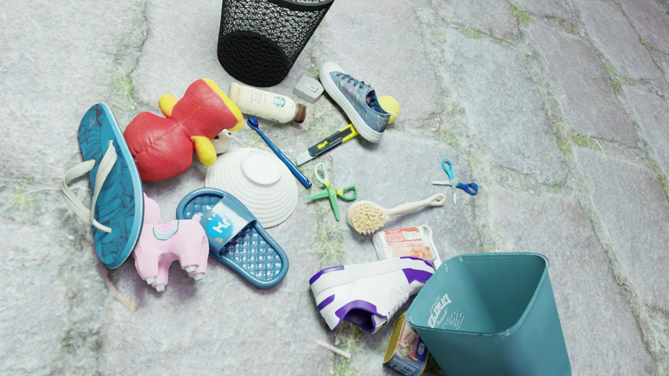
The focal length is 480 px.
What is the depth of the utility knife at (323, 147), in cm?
102.4
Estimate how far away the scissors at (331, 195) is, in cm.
95.4
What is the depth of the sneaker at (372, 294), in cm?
83.1
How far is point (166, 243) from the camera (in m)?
0.704
